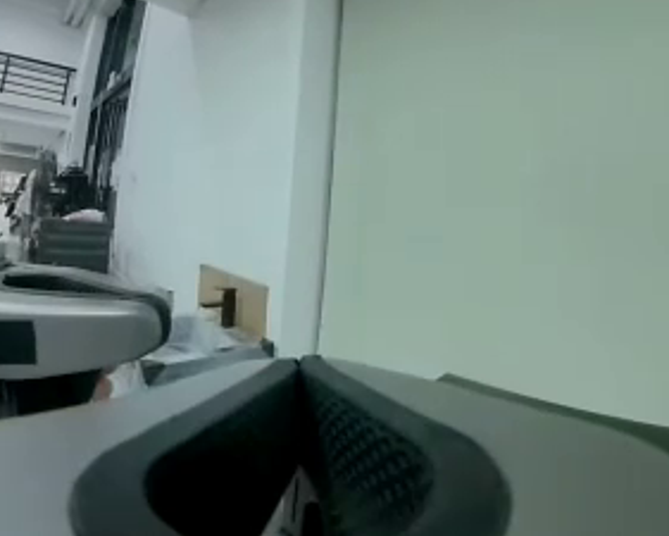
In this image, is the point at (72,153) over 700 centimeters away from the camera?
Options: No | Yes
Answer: No
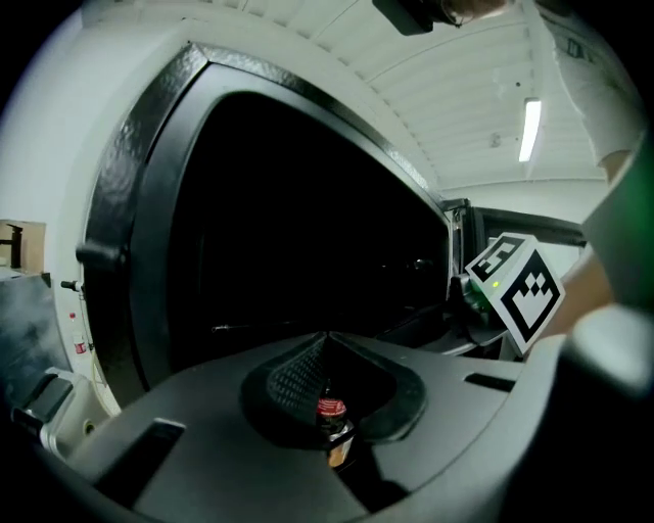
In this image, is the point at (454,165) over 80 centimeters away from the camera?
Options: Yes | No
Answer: Yes
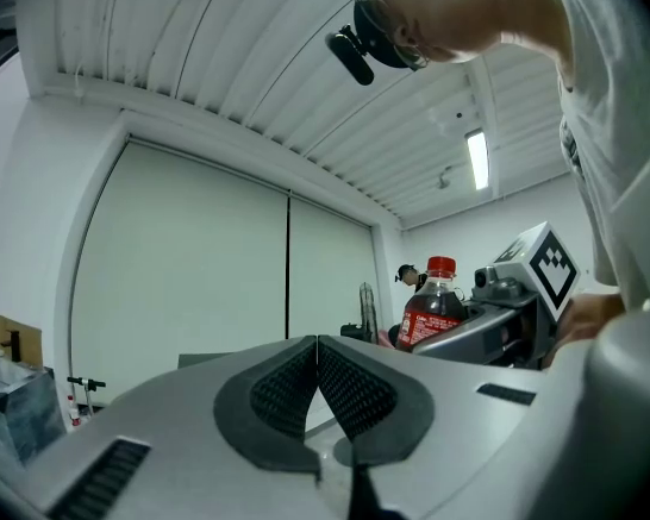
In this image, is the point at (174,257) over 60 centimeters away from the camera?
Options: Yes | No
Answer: Yes
